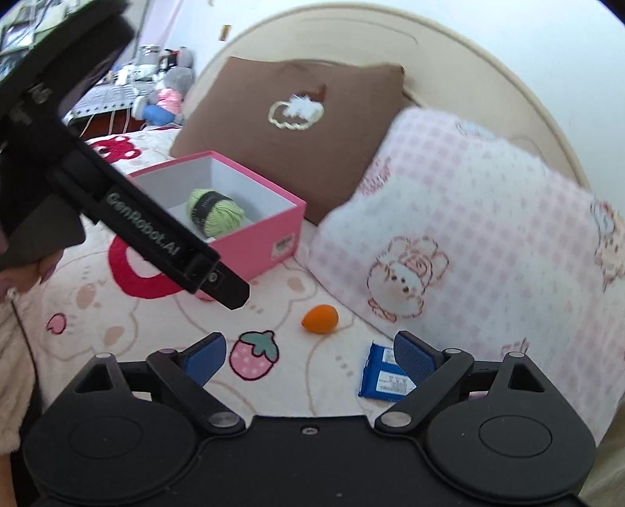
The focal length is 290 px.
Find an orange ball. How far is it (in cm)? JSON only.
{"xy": [322, 319], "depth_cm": 39.5}
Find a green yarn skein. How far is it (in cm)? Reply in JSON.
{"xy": [224, 218], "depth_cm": 48.9}
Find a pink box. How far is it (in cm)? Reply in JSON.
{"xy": [268, 238], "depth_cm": 43.8}
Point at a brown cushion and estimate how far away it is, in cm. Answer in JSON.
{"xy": [320, 161], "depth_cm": 53.6}
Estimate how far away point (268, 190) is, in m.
0.514
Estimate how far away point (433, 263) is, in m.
0.397
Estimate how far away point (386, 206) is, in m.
0.450
